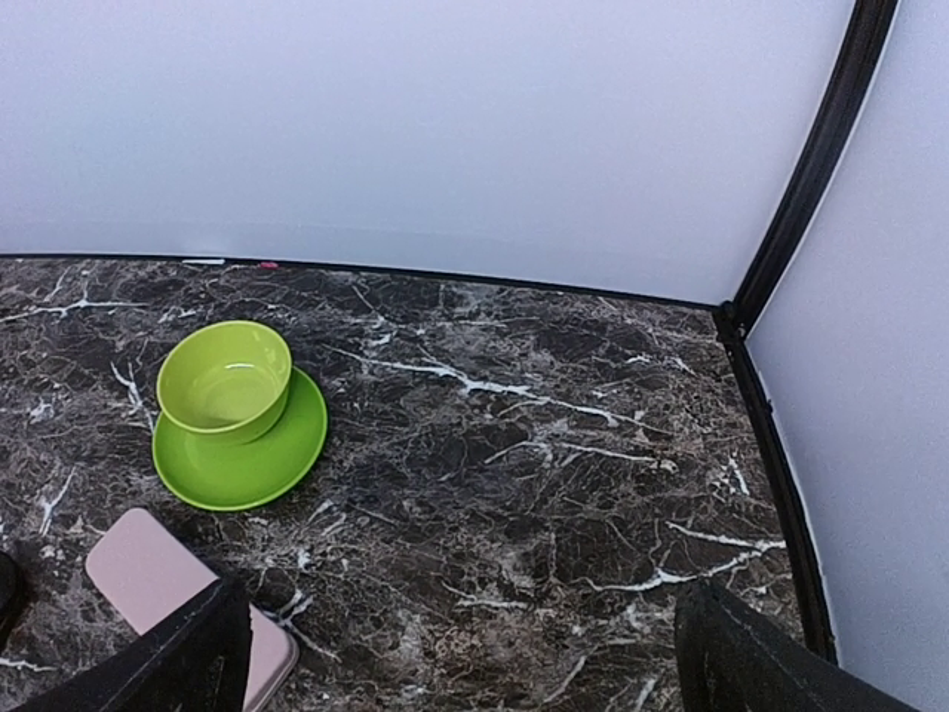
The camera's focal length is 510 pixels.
[INFO] the saucer @ column 223, row 478 L/R: left
